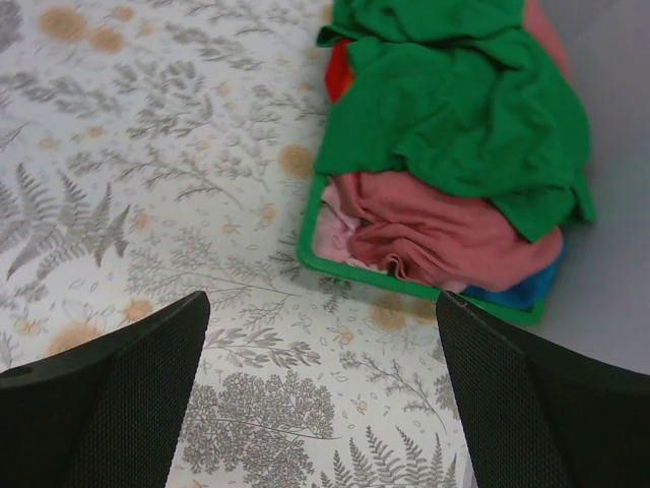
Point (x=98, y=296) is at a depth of 34 cm.
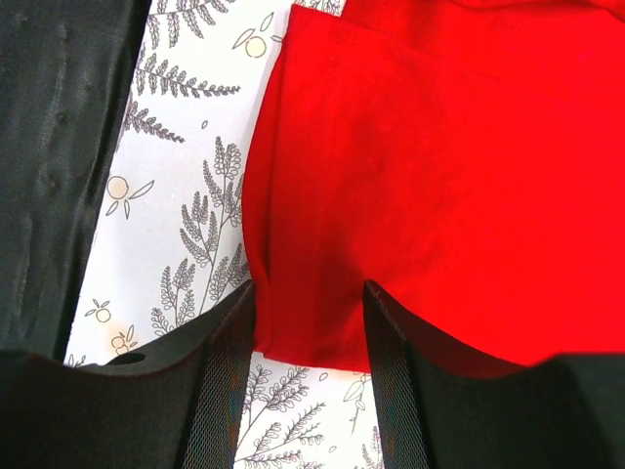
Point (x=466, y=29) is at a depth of 14 cm.
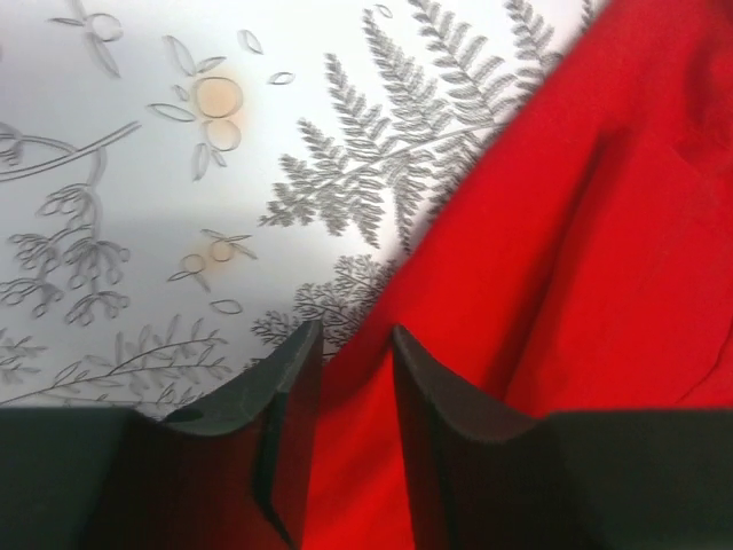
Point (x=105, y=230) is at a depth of 12 cm.
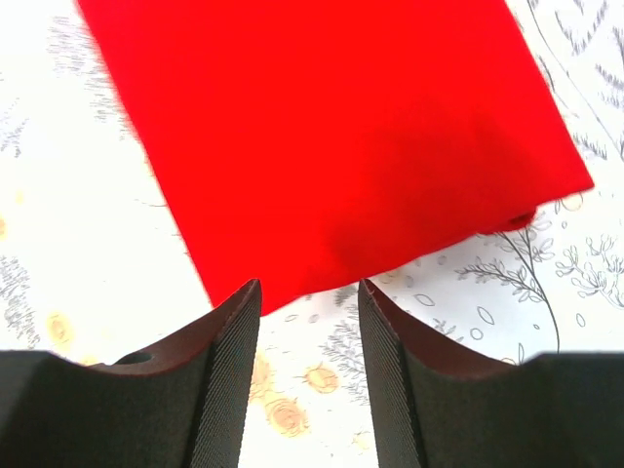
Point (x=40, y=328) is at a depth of 32 cm.
